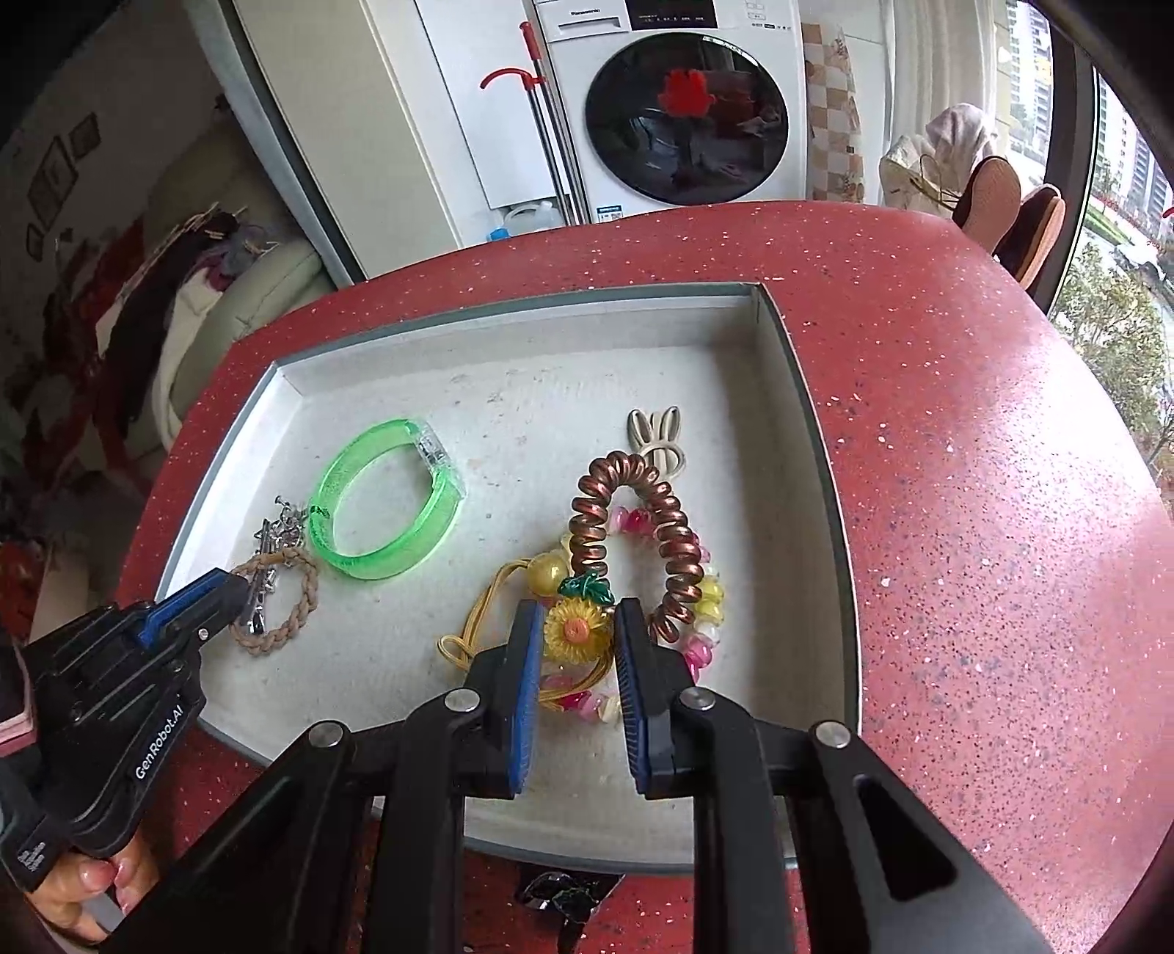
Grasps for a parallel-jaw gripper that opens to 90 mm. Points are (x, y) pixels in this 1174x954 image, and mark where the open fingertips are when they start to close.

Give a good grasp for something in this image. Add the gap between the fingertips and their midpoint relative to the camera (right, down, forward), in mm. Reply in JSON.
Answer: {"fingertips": [[318, 573], [457, 429]], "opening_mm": 90, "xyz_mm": [-82, -1, 184]}

